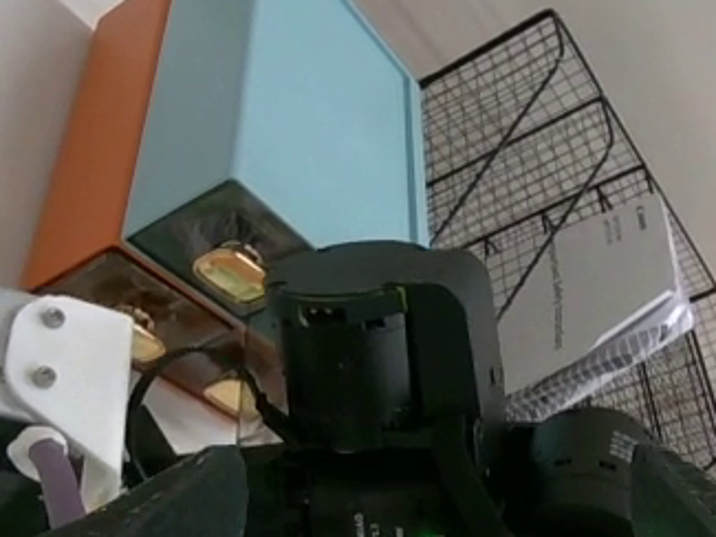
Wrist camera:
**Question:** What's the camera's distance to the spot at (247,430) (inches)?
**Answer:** 20.7 in

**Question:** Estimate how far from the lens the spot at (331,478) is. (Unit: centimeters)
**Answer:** 29.0 cm

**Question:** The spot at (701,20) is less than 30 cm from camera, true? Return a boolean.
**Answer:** False

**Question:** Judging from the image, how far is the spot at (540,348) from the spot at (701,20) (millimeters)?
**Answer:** 333 mm

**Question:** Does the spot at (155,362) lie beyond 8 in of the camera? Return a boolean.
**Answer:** True

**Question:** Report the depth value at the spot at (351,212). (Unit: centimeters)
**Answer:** 46.6 cm

